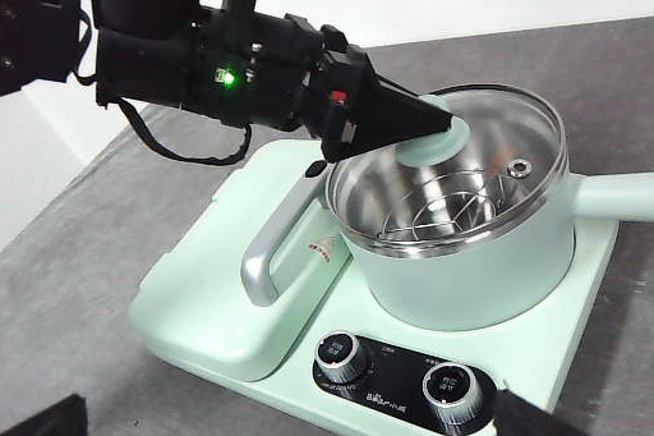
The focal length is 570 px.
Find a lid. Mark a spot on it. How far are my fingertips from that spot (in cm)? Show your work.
Where the fingertips would meet: pixel (294, 411), depth ~ 12.3 cm
Lid: pixel (497, 133), depth ~ 39.3 cm
Ahead = object depth - fingertip depth = 39.3 - 12.3 = 27.0 cm
Right of the fingertips ~ 14.0 cm
Down from the fingertips ~ -12.5 cm
Total distance = sqrt(ahead**2 + right**2 + down**2) = sqrt(27.0**2 + 14.0**2 + (-12.5)**2) = 32.9 cm
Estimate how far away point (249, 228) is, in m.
0.524
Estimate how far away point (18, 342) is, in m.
0.719
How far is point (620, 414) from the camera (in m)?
0.374
